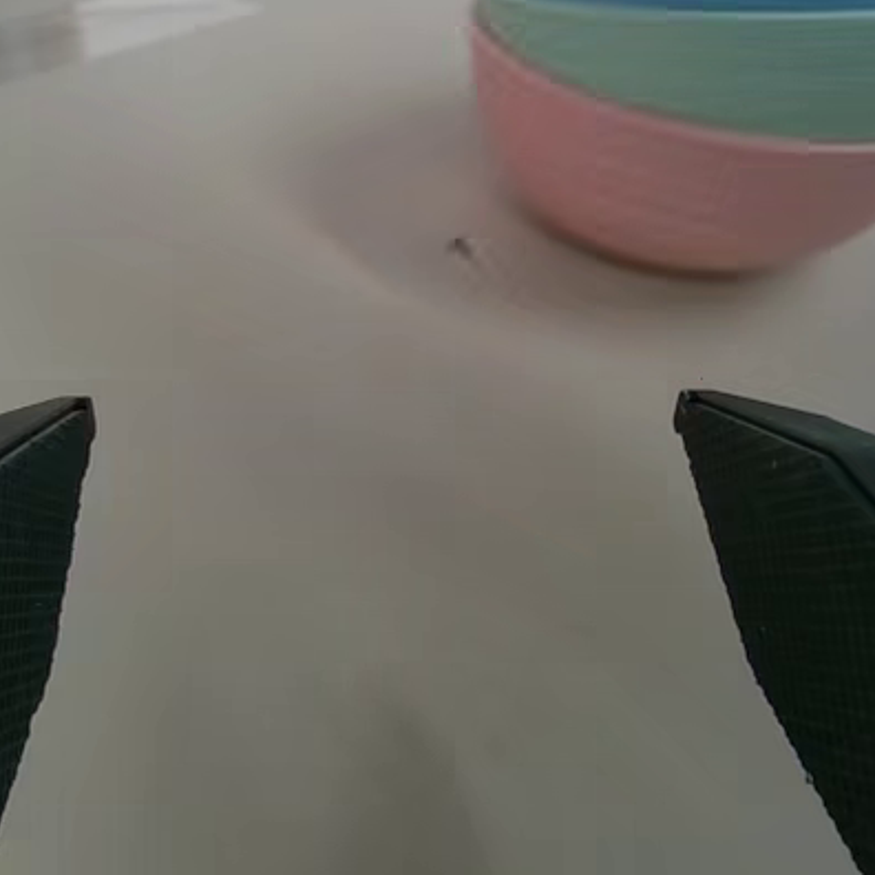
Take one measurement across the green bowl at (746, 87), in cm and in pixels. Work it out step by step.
Physical size ≈ 2.6 cm
Endpoints: (745, 131), (748, 14)
Size in the image = √((748 − 745)² + (131 − 14)²) = 117 px
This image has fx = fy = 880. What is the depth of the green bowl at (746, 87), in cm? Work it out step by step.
Depth = focal length × physical size ÷ size in the image = 880 × 2.6 ÷ 117 = 19.6 cm
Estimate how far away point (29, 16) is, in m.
0.395
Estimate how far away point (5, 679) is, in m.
0.074
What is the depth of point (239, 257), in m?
0.250
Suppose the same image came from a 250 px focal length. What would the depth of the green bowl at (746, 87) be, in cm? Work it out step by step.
Depth = focal length × physical size ÷ size in the image = 250 × 2.6 ÷ 117 = 5.6 cm
